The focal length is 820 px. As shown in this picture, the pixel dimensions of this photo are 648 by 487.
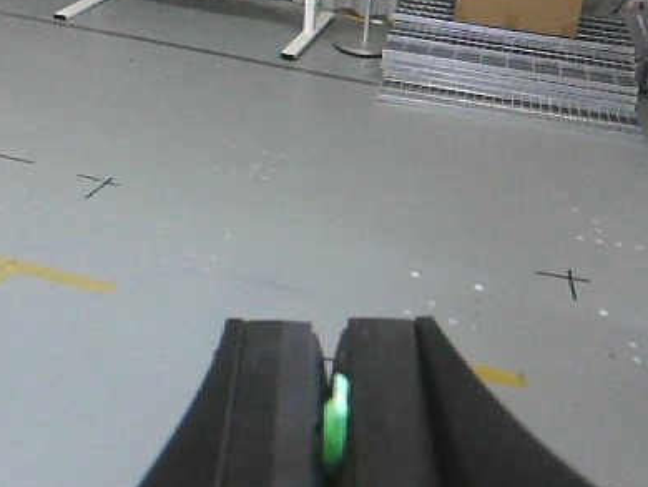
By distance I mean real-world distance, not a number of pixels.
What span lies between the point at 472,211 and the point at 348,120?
2.208ft

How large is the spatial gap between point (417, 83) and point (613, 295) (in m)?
1.33

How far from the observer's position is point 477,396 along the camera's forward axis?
0.10m

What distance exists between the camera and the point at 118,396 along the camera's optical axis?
162.5 cm

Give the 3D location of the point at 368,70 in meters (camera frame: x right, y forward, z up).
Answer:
(0.177, 3.242, 0.694)

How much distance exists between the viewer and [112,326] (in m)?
1.80

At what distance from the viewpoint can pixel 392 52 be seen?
10.134 feet

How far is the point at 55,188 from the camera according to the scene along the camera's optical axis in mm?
2262

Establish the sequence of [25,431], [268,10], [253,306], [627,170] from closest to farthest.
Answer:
[25,431] < [253,306] < [627,170] < [268,10]

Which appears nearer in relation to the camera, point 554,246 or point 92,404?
point 92,404

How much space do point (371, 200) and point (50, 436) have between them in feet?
3.74

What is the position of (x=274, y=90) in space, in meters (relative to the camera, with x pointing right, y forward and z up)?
(-0.181, 2.981, 0.563)

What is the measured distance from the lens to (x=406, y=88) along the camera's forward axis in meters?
3.07

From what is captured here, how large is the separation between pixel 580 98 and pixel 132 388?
2068 mm

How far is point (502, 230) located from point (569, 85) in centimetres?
99.1

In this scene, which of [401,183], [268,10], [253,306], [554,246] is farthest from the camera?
[268,10]

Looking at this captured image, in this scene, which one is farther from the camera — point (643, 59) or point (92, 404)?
point (643, 59)

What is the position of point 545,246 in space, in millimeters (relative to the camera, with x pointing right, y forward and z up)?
(597, 2221, -8)

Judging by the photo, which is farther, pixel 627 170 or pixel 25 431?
pixel 627 170

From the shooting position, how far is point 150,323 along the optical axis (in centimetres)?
181.7

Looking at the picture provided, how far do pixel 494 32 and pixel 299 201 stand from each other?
1.34 metres

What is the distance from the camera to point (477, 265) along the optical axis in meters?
2.12

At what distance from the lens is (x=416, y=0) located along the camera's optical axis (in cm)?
346.5
